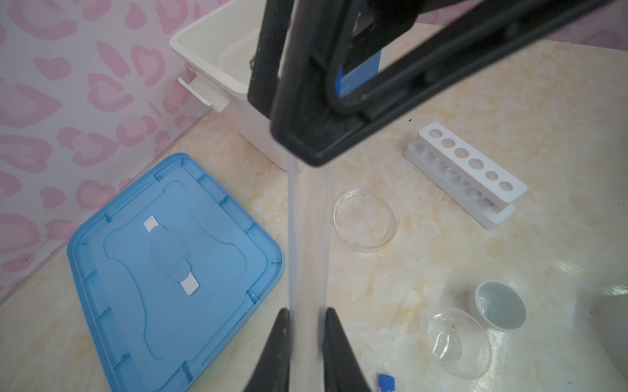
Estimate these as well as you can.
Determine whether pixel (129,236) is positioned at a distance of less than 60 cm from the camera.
yep
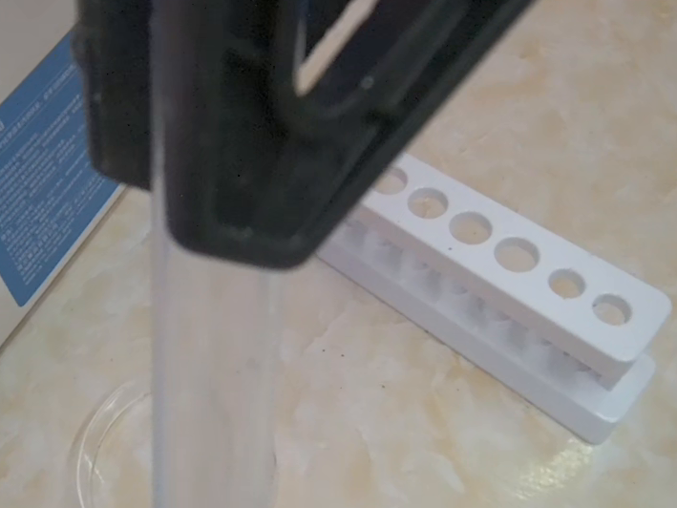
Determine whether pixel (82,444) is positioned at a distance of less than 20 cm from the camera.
nope
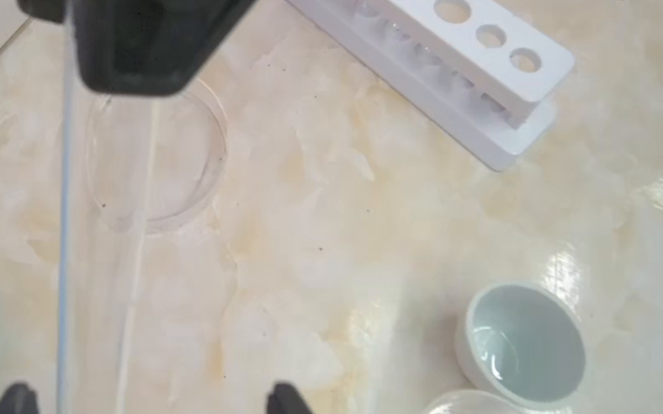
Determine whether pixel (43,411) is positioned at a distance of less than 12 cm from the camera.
nope
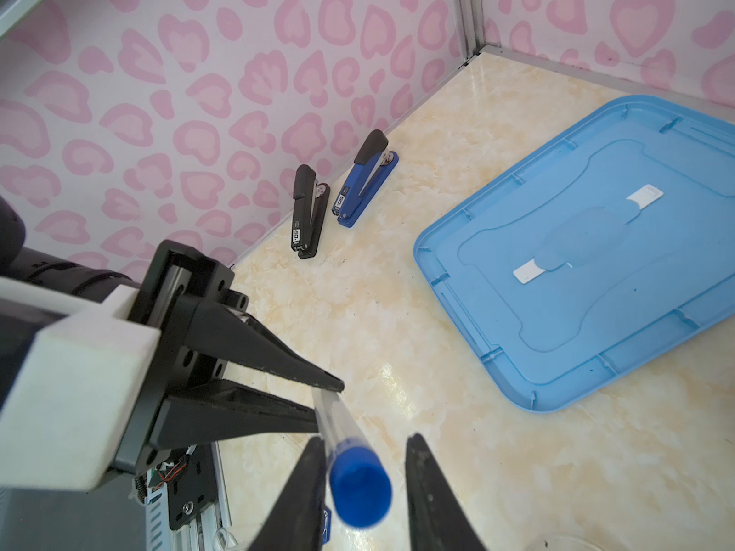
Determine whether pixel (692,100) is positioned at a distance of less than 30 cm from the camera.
nope
